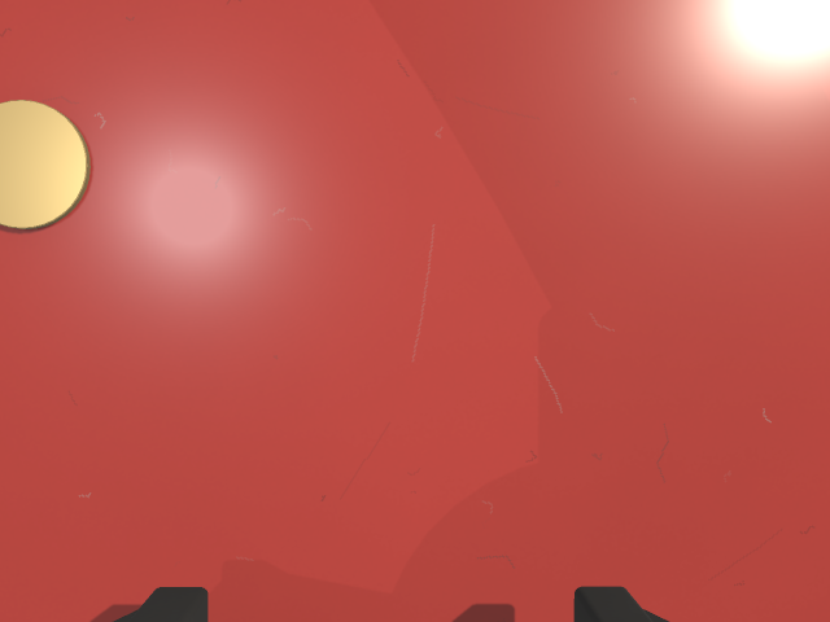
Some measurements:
[INFO] the coin left/right of gripper: left
[INFO] the spot at (568, 443) distance (gripper tips): 4.8 cm
[INFO] offset from gripper axis to the spot at (458, 503): right: 1.3 cm; up: 1.2 cm
[INFO] forward reach from fingertips to the coin: 2.1 cm
[INFO] the spot at (458, 503) along-axis distance ahead of gripper: 2.4 cm
